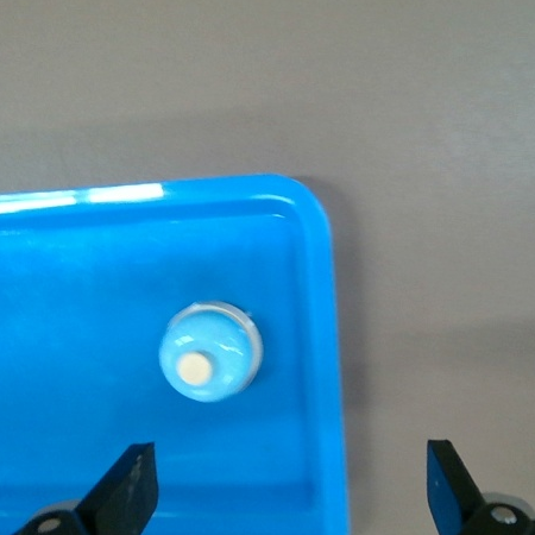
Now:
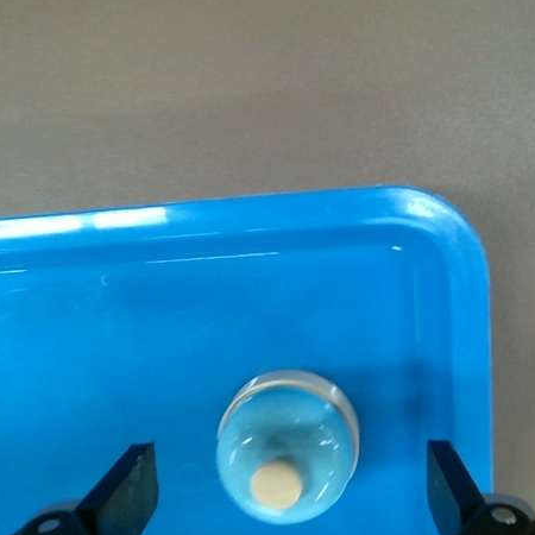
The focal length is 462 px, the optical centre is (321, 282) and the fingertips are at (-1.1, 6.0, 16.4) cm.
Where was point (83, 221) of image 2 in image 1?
[73, 197]
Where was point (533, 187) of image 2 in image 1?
[370, 176]
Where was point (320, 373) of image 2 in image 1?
[235, 305]
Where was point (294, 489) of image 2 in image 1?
[206, 371]
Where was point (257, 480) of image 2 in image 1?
[183, 364]
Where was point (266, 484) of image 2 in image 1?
[188, 366]
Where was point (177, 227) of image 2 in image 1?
[138, 201]
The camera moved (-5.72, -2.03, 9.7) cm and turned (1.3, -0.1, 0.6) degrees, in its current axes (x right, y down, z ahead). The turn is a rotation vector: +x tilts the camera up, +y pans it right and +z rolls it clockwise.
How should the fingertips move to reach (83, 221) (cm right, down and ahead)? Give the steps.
In image 1: (73, 197)
Lens distortion: small, but the point shifts too little to triangulate reliably
Depth by eye ≈ 17.5 cm
Right of the camera = (x − centre x) × depth / focal length = (83 − 321) × 17.5 / 462 = -9.0 cm
Down from the camera = (y − centre y) × depth / focal length = (221 − 282) × 17.5 / 462 = -2.3 cm
Offset = (right, down, depth) − fingertips = (-9.0, -2.3, 17.5) − (-1.1, 6.0, 16.4) = (-7.9, -8.3, 1.1) cm
Between the fingers? no
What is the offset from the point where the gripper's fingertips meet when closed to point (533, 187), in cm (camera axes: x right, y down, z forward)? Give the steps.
In image 1: (370, 176)
Lens distortion: small
With the camera's turn undone = (370, 176) rotated by (-1.3, 0.1, -0.6) degrees = (370, 186)
Parallax in x = 370 − 533 = -163 px
Pixels from centre = 370 − 321 = 49 px
Depth = (focal length × move right − pixels from centre × move ahead) / parallax = (462 × (-5.72) − 49 × 9.7) / (-163) = (-2642.64 − 475.3) / (-163) = -3117.94 / (-163) = 19.1 cm
Right of the camera = (x − centre x) × depth / focal length = (533 − 321) × 19.1 / 462 = 8.8 cm
Down from the camera = (y − centre y) × depth / focal length = (187 − 282) × 19.1 / 462 = -3.9 cm
Offset = (right, down, depth) − fingertips = (8.8, -3.9, 19.1) − (-1.1, 6.0, 16.4) = (9.9, -9.9, 2.7) cm
Between the fingers? no
